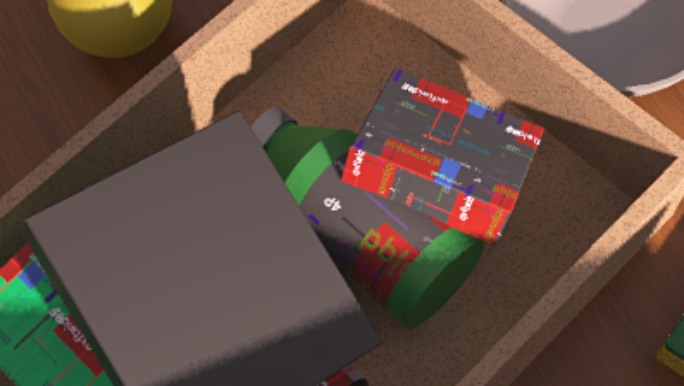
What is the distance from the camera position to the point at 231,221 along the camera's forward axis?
541 mm

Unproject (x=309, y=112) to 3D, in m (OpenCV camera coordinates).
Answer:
(-0.021, -0.050, 0.694)

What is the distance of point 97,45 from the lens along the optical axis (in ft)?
2.24

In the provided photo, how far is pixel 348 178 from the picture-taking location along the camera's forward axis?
1.958ft

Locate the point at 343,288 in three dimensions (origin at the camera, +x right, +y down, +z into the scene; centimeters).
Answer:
(0.1, 4.8, 54.8)

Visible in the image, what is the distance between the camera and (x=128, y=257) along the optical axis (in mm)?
521

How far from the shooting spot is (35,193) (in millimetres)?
603

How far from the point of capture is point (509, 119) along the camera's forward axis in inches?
24.10

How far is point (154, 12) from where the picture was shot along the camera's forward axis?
68.2 cm

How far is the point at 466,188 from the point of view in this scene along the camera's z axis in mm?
573

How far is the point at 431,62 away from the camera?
706 mm
